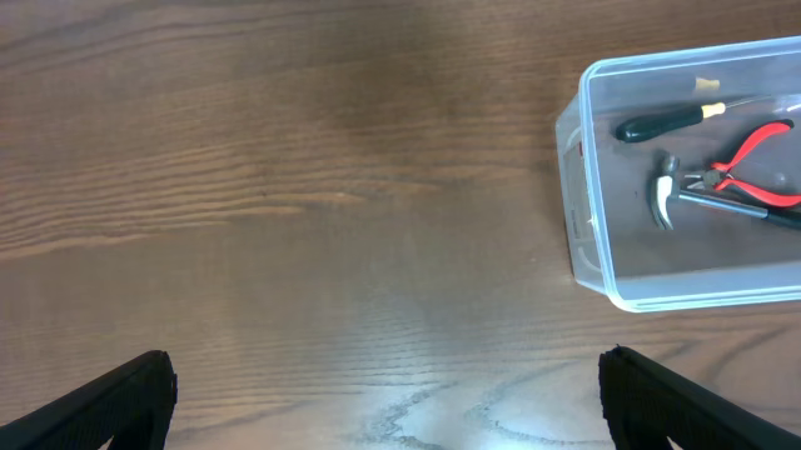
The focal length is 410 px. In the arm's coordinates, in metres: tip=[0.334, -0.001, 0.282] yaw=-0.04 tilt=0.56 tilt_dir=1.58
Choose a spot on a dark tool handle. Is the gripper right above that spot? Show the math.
Dark tool handle: at (641, 129)
Going straight down, the gripper lands at: (411, 292)
Offset right in the picture ≈ 0.211 m
Offset up in the picture ≈ 0.153 m
Picture right, in the arm's axes = (cos(yaw), sin(yaw)) = (cos(-0.04), sin(-0.04)) = (0.999, -0.040)
Picture up, in the arm's axes = (-sin(yaw), cos(yaw)) = (0.040, 0.999)
Move = offset right × picture right + offset up × picture up = 0.211 × (0.999, -0.040) + 0.153 × (0.040, 0.999) = (0.217, 0.144) m
Goal = tip + move = (0.334, -0.001) + (0.217, 0.144) = (0.551, 0.143) m
Distance to move = √(0.217² + 0.144²) = 0.260 m
Lined up (within 0.02 m)? 0.260 ≥ 0.02, so no
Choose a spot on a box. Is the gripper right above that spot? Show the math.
Box: at (721, 261)
Going straight down, the gripper lands at: (411, 292)
Offset right in the picture ≈ 0.293 m
Offset up in the picture ≈ 0.031 m
Picture right, in the arm's axes = (cos(yaw), sin(yaw)) = (cos(-0.04), sin(-0.04)) = (0.999, -0.040)
Picture up, in the arm's axes = (-sin(yaw), cos(yaw)) = (0.040, 0.999)
Move = offset right × picture right + offset up × picture up = 0.293 × (0.999, -0.040) + 0.031 × (0.040, 0.999) = (0.294, 0.019) m
Goal = tip + move = (0.334, -0.001) + (0.294, 0.019) = (0.628, 0.018) m
Distance to move = √(0.294² + 0.019²) = 0.295 m
Lined up (within 0.02 m)? 0.295 ≥ 0.02, so no
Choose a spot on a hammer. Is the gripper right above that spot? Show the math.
Hammer: at (666, 189)
Going straight down, the gripper lands at: (411, 292)
Offset right in the picture ≈ 0.237 m
Offset up in the picture ≈ 0.098 m
Picture right, in the arm's axes = (cos(yaw), sin(yaw)) = (cos(-0.04), sin(-0.04)) = (0.999, -0.040)
Picture up, in the arm's axes = (-sin(yaw), cos(yaw)) = (0.040, 0.999)
Move = offset right × picture right + offset up × picture up = 0.237 × (0.999, -0.040) + 0.098 × (0.040, 0.999) = (0.241, 0.088) m
Goal = tip + move = (0.334, -0.001) + (0.241, 0.088) = (0.575, 0.087) m
Distance to move = √(0.241² + 0.088²) = 0.257 m
Lined up (within 0.02 m)? 0.257 ≥ 0.02, so no
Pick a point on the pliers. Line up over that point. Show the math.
Pliers: at (716, 179)
Going straight down, the gripper lands at: (411, 292)
Offset right in the picture ≈ 0.285 m
Offset up in the picture ≈ 0.107 m
Picture right, in the arm's axes = (cos(yaw), sin(yaw)) = (cos(-0.04), sin(-0.04)) = (0.999, -0.040)
Picture up, in the arm's axes = (-sin(yaw), cos(yaw)) = (0.040, 0.999)
Move = offset right × picture right + offset up × picture up = 0.285 × (0.999, -0.040) + 0.107 × (0.040, 0.999) = (0.289, 0.095) m
Goal = tip + move = (0.334, -0.001) + (0.289, 0.095) = (0.623, 0.094) m
Distance to move = √(0.289² + 0.095²) = 0.304 m
Lined up before the move (within 0.02 m)? 0.304 ≥ 0.02, so no
